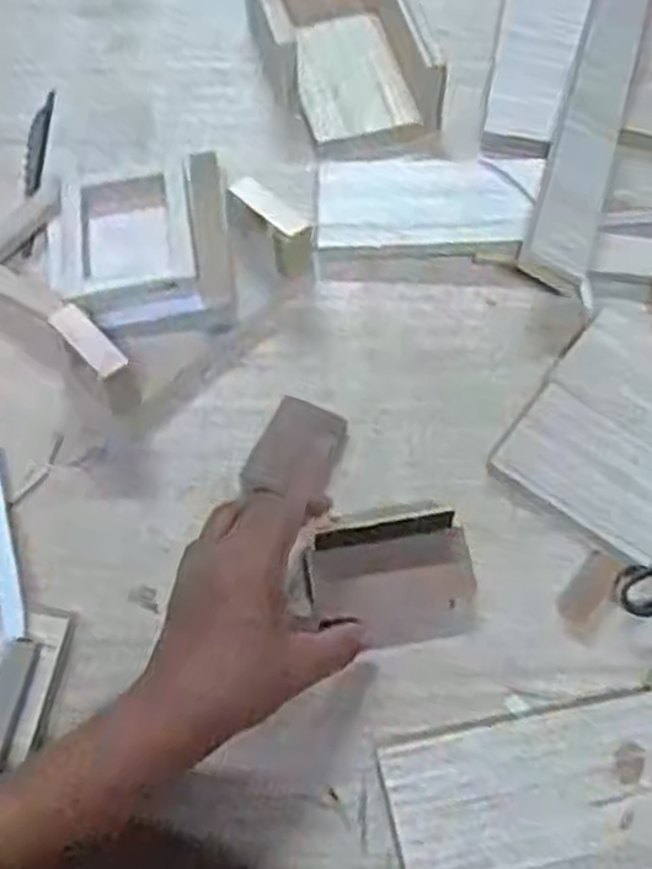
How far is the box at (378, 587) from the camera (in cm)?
48.8
